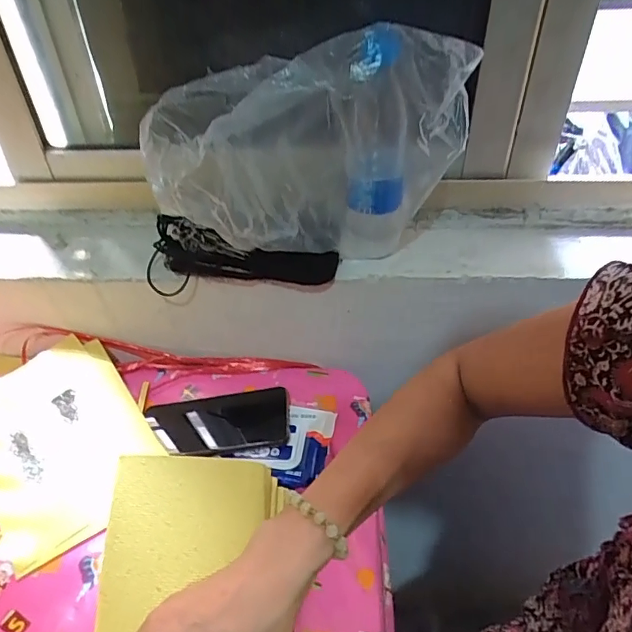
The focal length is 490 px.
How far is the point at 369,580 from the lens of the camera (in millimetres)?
438

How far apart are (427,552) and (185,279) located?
80.6 centimetres

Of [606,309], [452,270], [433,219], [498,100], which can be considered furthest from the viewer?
[433,219]

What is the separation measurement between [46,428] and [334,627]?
0.373 meters

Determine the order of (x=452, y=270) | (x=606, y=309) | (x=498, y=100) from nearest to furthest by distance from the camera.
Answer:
(x=606, y=309) → (x=498, y=100) → (x=452, y=270)

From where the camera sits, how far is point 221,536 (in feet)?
1.225

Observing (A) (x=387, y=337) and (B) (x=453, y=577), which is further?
(B) (x=453, y=577)

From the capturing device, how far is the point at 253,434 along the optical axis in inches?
28.58

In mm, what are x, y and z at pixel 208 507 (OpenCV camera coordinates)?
(-83, 148, 381)

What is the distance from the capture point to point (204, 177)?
40.9 centimetres

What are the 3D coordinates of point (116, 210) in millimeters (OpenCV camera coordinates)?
(-259, -137, 640)

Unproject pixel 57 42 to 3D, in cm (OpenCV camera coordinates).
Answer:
(-29.1, -30.9, 55.7)

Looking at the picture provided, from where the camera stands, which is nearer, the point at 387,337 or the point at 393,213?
the point at 393,213

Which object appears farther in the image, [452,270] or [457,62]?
[452,270]

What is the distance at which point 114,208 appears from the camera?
2.093 ft

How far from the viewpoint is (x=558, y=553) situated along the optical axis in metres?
1.005

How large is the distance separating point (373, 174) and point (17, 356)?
0.516m

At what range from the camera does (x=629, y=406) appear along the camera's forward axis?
0.276 metres

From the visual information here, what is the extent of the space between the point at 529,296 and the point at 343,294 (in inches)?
8.30

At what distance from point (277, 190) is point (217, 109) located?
98 mm

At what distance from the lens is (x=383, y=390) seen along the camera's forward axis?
64.1 cm

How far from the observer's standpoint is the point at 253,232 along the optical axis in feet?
1.603

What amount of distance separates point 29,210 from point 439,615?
3.586ft
